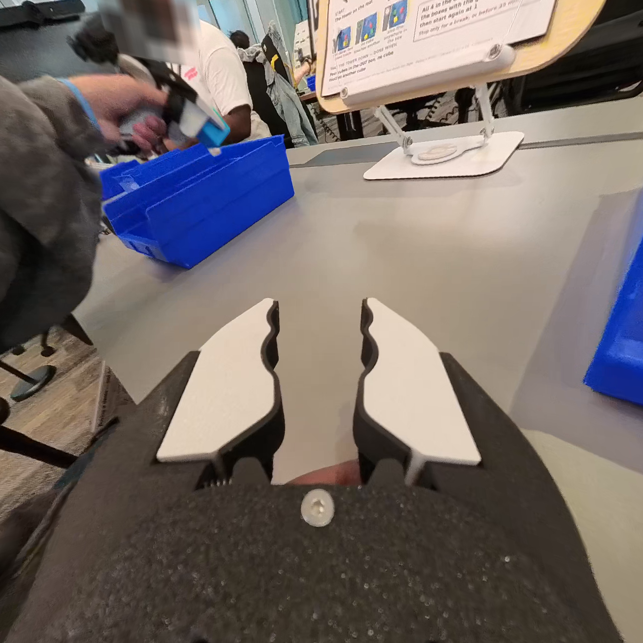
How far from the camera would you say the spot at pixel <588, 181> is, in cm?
30.1

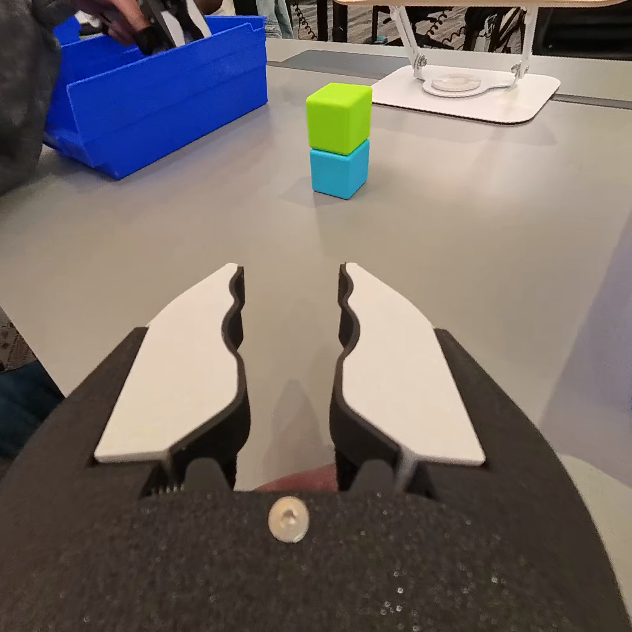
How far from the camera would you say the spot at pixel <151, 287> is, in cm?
24.9

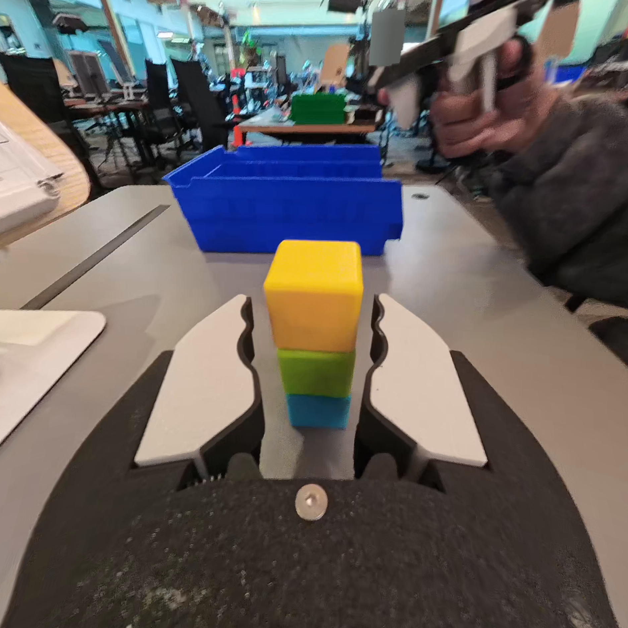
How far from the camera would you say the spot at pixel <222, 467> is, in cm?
6.7

